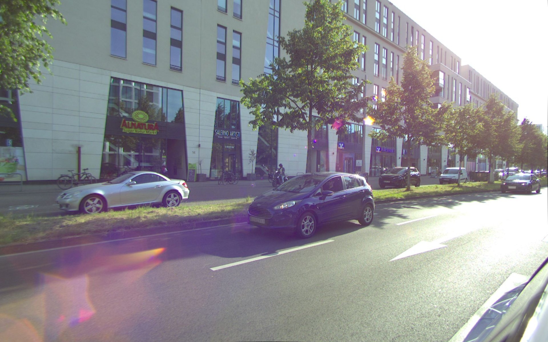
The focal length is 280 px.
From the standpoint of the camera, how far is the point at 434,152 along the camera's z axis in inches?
2139

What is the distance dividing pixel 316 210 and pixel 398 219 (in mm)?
3521

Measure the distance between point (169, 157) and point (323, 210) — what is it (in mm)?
22157

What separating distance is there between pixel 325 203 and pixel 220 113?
3382 cm

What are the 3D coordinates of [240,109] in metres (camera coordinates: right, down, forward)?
(-2.70, -5.00, 25.43)

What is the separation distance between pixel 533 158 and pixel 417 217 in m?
48.5

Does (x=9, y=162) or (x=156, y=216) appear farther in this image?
(x=9, y=162)

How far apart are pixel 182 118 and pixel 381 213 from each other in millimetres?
17095

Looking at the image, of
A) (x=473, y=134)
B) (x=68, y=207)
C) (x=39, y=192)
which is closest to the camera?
(x=68, y=207)

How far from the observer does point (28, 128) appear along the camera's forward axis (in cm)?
1617

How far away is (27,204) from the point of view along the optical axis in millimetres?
10351

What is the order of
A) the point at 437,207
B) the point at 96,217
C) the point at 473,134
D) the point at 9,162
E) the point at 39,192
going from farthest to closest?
1. the point at 473,134
2. the point at 9,162
3. the point at 39,192
4. the point at 437,207
5. the point at 96,217

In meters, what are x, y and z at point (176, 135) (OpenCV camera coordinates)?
(-7.24, -2.39, 21.89)

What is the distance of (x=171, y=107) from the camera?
21.6 m

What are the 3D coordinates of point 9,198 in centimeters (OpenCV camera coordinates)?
(-1074, 121, 1165)

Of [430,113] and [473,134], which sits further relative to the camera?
[473,134]

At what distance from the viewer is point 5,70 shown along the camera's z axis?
17.9 feet

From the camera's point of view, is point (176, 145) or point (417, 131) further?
point (176, 145)

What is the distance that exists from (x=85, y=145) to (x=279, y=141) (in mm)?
16552

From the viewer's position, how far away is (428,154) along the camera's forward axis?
170ft

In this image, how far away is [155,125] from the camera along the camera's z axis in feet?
68.1

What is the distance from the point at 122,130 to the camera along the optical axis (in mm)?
19384

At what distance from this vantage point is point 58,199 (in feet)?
27.8
